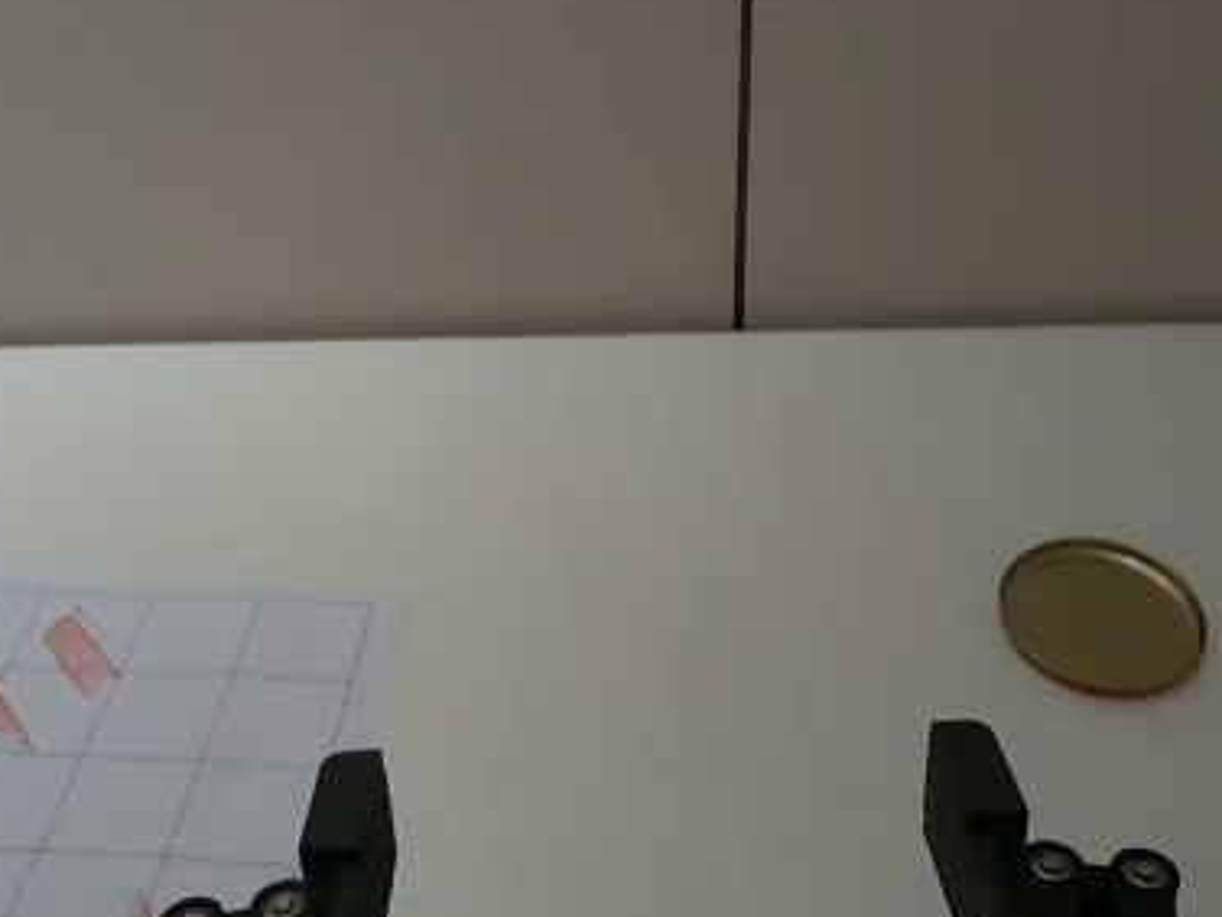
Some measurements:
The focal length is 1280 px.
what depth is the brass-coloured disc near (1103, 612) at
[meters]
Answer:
around 0.399 meters
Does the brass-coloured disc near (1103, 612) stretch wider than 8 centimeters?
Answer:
no
